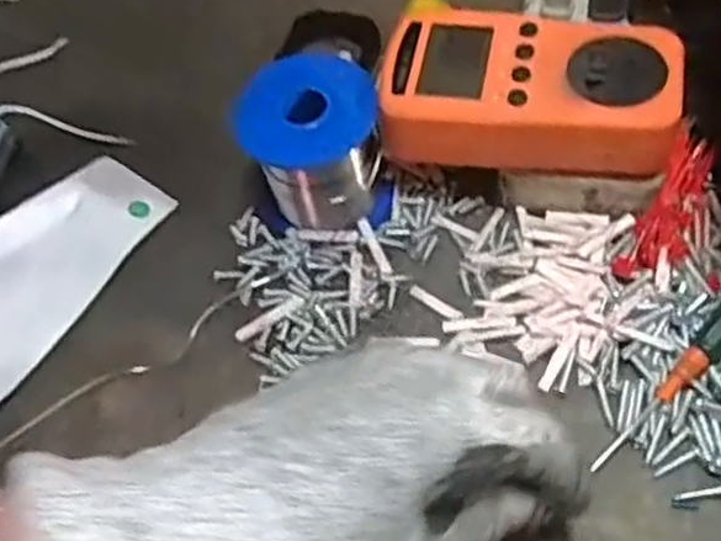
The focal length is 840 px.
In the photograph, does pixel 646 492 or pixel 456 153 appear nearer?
pixel 646 492

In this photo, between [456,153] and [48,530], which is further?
[456,153]

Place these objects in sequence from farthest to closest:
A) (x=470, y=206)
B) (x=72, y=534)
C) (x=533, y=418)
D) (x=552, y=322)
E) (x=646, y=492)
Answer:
(x=470, y=206) → (x=552, y=322) → (x=646, y=492) → (x=533, y=418) → (x=72, y=534)

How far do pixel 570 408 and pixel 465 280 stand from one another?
7.7 cm

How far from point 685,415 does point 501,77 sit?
0.531 ft

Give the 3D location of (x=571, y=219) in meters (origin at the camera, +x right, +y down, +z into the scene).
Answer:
(0.098, -0.024, 0.384)

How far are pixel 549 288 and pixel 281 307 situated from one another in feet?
0.394

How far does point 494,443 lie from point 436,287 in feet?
0.545

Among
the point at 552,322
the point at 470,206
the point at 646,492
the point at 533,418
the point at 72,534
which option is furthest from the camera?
the point at 470,206

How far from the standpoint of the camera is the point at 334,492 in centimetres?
21.0

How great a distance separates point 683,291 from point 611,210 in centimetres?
5.1

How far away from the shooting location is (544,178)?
375mm

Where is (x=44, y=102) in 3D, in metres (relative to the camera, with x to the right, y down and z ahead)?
(-0.156, -0.083, 0.456)

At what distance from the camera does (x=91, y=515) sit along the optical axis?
0.205m

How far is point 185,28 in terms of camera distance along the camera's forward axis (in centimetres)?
52.0

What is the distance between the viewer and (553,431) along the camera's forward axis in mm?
243

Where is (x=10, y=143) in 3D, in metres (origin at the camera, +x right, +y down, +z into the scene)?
(-0.166, -0.060, 0.436)

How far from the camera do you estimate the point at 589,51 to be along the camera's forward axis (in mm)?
360

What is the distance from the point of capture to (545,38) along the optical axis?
0.366 m

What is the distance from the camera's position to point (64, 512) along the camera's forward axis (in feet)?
0.670

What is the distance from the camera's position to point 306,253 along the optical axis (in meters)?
0.399

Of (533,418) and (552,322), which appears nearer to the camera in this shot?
(533,418)

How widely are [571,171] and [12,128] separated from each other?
0.882ft
